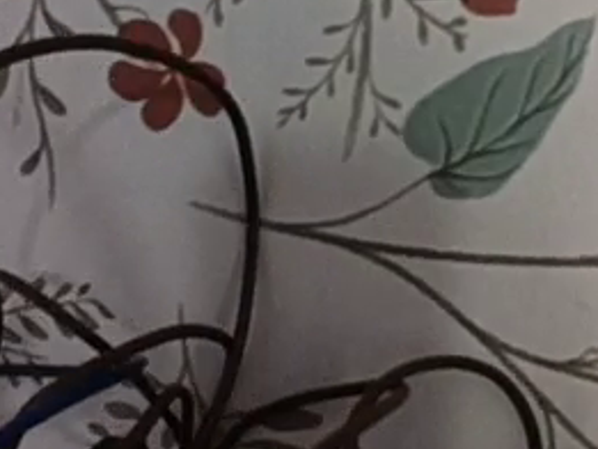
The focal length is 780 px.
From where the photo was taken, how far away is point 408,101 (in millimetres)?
110

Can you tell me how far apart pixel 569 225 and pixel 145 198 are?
0.206ft

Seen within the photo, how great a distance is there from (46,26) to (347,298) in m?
0.06

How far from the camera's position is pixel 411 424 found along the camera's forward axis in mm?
114

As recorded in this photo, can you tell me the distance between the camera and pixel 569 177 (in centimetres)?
10.7

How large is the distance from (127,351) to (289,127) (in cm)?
4.3

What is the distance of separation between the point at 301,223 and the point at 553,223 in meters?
0.04

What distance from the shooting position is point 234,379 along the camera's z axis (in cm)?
11.8

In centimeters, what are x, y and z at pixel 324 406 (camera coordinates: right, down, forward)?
(0.3, 2.7, 11.6)

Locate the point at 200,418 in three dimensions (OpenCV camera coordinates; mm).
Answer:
(-16, 30, 119)

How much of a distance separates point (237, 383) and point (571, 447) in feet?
0.17

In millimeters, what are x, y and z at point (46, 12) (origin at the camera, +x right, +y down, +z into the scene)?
(-41, -32, 118)

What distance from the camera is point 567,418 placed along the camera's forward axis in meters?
0.11

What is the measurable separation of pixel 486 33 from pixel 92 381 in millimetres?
81

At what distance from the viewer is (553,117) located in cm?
10.7

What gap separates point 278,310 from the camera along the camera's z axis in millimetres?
116

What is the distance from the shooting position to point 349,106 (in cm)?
11.1

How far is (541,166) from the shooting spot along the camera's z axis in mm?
108
